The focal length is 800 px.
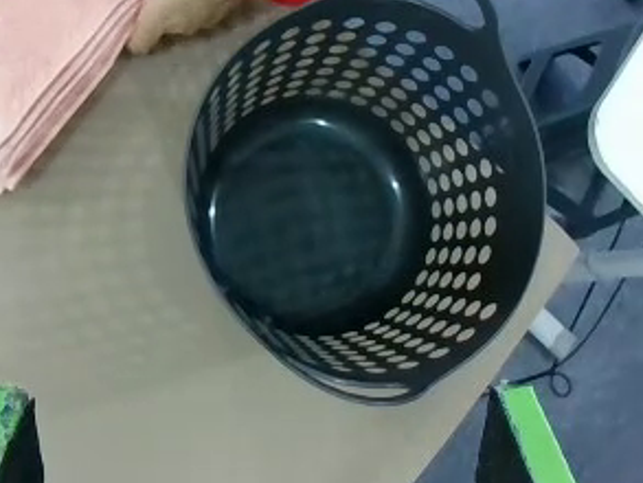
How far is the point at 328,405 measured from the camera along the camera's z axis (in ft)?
2.247

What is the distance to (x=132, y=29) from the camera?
2.064 feet

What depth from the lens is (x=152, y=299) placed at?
0.654m

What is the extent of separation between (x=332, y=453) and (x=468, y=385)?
14.1 centimetres

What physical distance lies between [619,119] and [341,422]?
426 millimetres

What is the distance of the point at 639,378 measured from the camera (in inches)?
70.93

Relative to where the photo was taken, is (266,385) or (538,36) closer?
(266,385)

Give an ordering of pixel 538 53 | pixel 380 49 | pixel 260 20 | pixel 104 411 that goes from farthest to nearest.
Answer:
pixel 538 53
pixel 260 20
pixel 104 411
pixel 380 49

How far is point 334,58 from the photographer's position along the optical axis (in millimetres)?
576

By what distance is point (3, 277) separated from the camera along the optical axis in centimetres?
62.4

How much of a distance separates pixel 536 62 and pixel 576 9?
272 millimetres

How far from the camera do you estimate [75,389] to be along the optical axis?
632 millimetres

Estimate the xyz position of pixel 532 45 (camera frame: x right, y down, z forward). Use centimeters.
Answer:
(50.2, -45.4, 179.0)

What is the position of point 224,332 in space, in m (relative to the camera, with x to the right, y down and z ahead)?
(-0.081, 0.077, 0.667)

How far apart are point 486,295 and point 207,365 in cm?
24.6

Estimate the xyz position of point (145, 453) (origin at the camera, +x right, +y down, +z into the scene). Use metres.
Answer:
(-0.145, 0.180, 0.643)

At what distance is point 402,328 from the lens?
61.5cm

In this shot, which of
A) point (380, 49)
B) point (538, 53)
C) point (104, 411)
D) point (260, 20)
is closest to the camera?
point (380, 49)

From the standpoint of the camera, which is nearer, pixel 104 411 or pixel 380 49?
pixel 380 49

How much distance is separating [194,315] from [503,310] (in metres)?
0.268

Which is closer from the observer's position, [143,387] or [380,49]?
[380,49]

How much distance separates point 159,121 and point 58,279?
0.525 ft

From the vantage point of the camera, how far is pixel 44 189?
637mm
